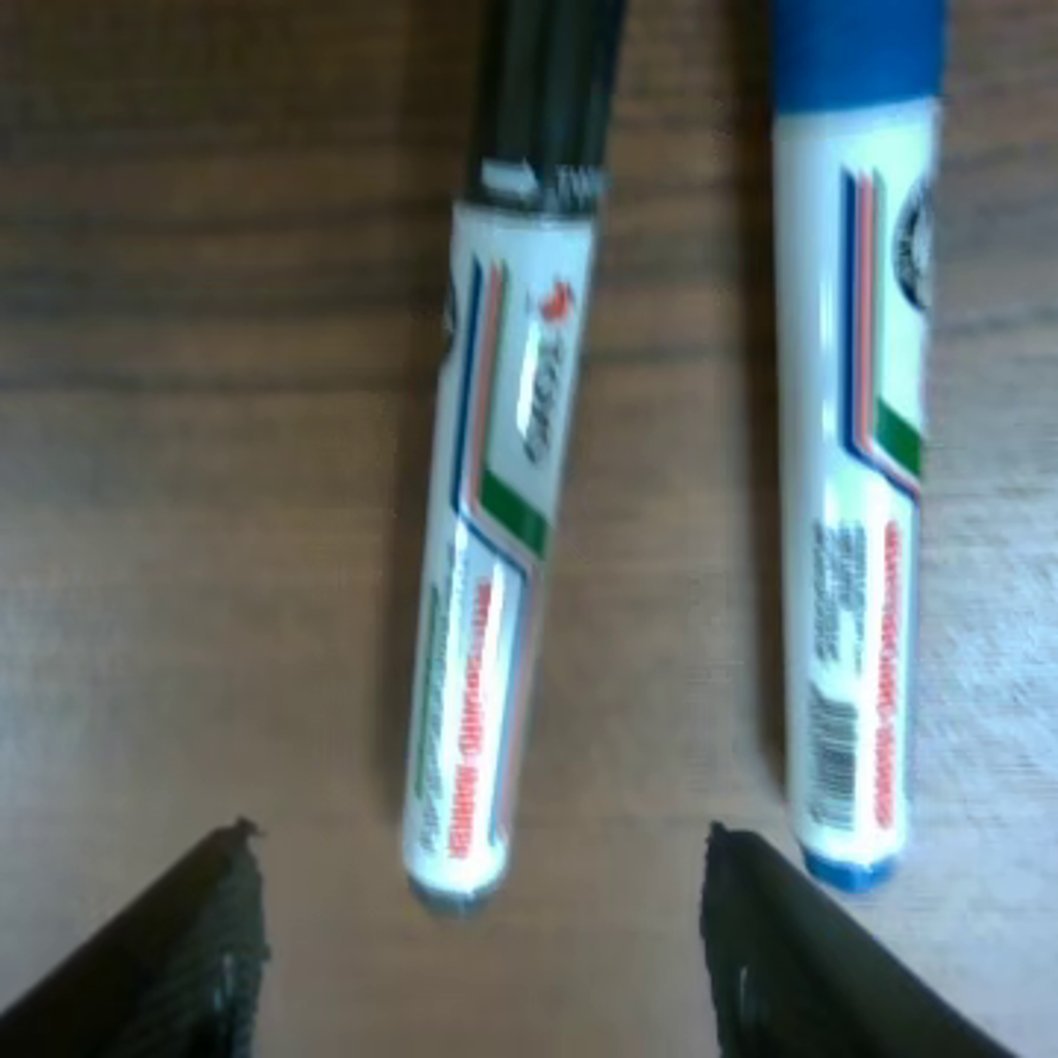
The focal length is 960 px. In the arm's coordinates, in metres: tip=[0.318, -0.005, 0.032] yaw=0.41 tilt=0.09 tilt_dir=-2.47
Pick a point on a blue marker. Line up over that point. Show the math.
Blue marker: at (853, 45)
Spot straight below the gripper: (508, 694)
Offset right in the picture: about 0.030 m
Offset up in the picture: about 0.075 m
Picture right, in the arm's axes = (cos(yaw), sin(yaw)) = (cos(0.41), sin(0.41)) = (0.917, 0.399)
Picture up, in the arm's axes = (-sin(yaw), cos(yaw)) = (-0.399, 0.917)
Move = offset right * picture right + offset up * picture up = 0.030 * (0.917, 0.399) + 0.075 * (-0.399, 0.917) = (-0.002, 0.081) m
Goal = tip + move = (0.318, -0.005) + (-0.002, 0.081) = (0.316, 0.076) m
Distance to move = sqrt((-0.002)^2 + 0.081^2) = 0.081 m
Already lined up (within 0.02 m)? 0.081 >= 0.02, so no
